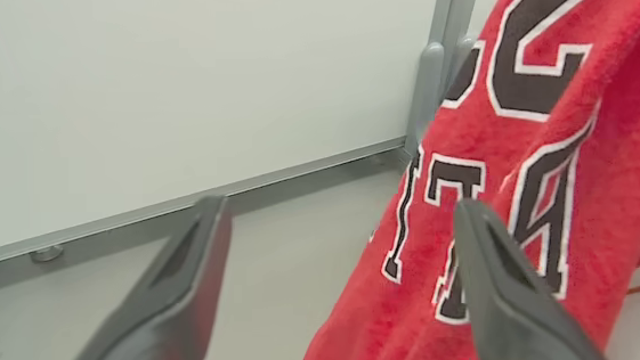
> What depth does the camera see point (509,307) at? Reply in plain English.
From where the picture was taken, point (509,307) is about 0.080 m away.
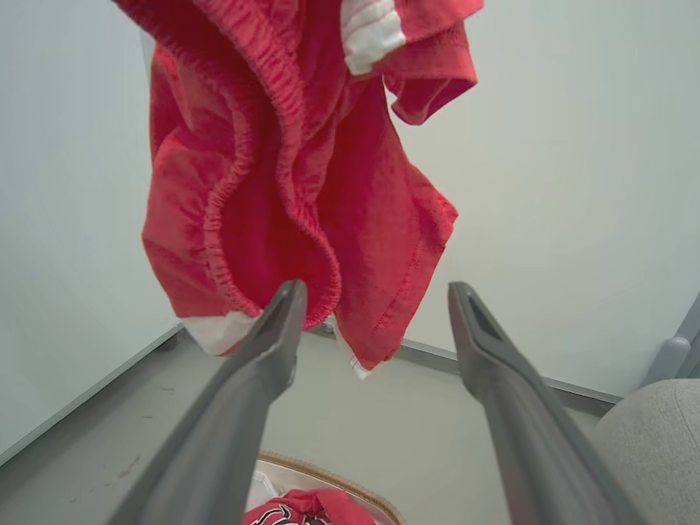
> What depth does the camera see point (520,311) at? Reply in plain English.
From where the picture was taken, point (520,311) is about 0.653 m away.
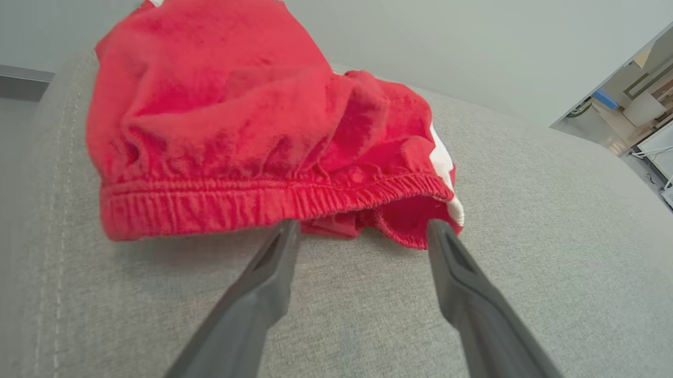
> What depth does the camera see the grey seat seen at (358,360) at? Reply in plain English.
From where the picture was taken, the grey seat seen at (358,360) is about 0.146 m away.
